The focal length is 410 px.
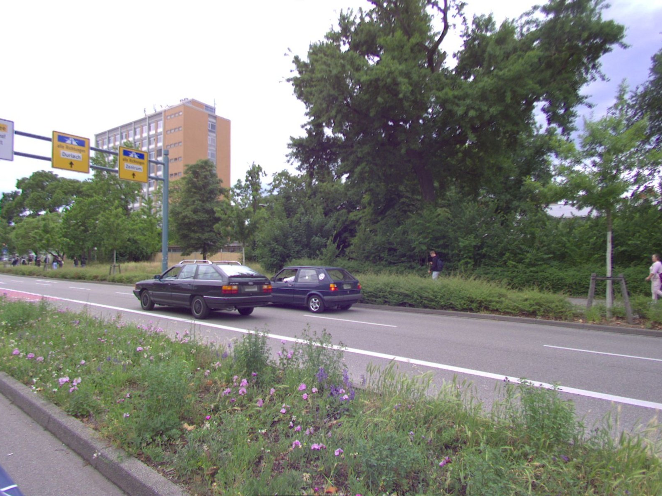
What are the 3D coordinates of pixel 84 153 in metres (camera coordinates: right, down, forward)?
(-12.33, -4.57, 19.79)

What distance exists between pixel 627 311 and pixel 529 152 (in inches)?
1268

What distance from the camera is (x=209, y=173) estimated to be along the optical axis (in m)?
40.8

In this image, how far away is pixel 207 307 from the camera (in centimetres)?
982

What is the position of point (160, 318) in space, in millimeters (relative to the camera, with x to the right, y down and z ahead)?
(-4391, 1757, 10333)

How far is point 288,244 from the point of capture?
97.8 feet

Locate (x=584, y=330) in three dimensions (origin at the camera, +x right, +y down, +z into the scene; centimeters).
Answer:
(579, 184, 992)

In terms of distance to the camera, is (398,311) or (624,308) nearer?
(624,308)

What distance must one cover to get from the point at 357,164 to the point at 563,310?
13.5m

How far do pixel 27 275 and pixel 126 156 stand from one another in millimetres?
24990

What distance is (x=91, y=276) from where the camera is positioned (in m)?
28.3

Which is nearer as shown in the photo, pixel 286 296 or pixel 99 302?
pixel 286 296

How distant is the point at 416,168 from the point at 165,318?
17152 millimetres

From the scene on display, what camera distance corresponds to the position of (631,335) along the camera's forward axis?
9.37 meters

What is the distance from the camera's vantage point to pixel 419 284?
13394 mm

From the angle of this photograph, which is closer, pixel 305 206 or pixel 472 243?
pixel 472 243

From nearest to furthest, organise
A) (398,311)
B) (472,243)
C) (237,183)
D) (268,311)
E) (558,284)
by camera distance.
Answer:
(268,311) < (398,311) < (558,284) < (472,243) < (237,183)

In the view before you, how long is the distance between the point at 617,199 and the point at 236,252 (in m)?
40.8

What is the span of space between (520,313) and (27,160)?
66.9ft

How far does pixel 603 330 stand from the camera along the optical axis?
9733 mm

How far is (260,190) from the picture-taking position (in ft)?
146

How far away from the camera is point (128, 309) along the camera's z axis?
12150 mm

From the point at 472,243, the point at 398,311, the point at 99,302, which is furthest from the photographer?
the point at 472,243
